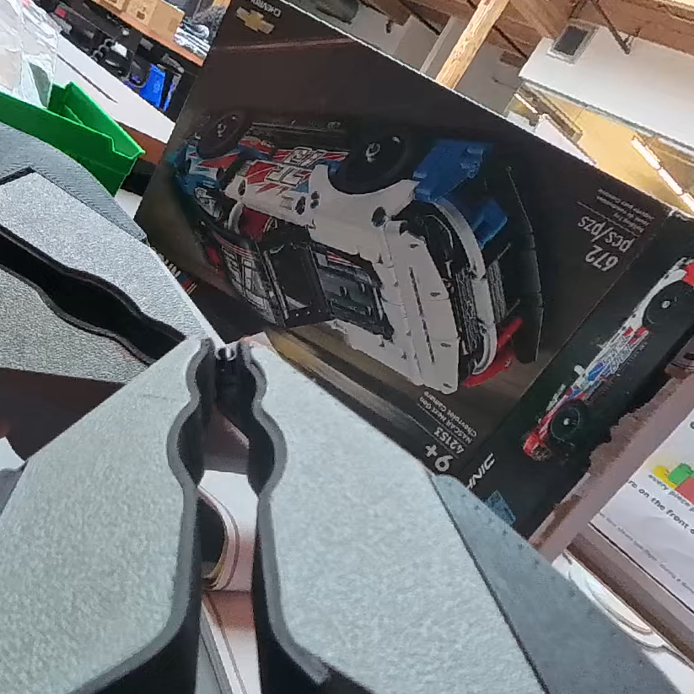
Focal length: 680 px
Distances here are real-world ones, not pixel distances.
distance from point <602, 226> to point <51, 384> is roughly thirty-seven centimetres
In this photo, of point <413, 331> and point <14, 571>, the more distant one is point <413, 331>.
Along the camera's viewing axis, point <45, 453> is nine centimetres out.
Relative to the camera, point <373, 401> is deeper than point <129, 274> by thirty-four centimetres.
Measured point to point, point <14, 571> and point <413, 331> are forty-three centimetres apart.
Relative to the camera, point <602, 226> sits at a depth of forty-three centimetres.
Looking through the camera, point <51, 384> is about fourteen centimetres away.
